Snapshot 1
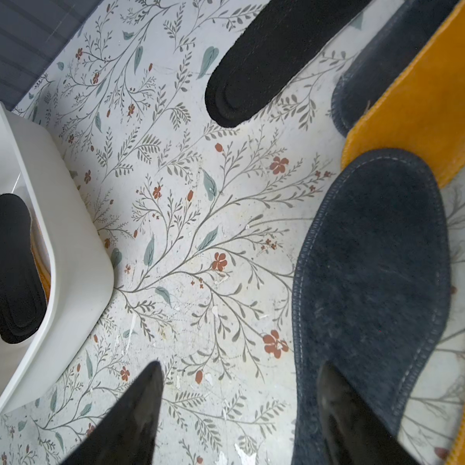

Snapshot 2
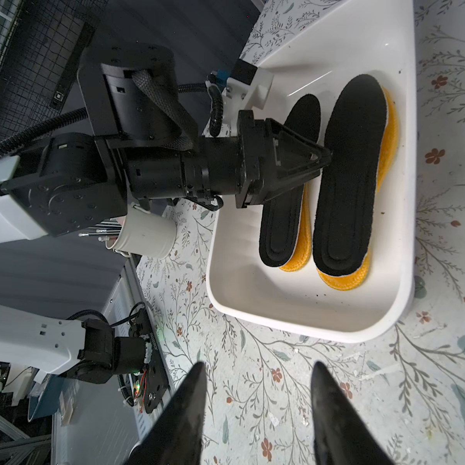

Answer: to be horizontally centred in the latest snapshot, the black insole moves left.
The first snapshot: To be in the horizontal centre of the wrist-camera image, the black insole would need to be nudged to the right.
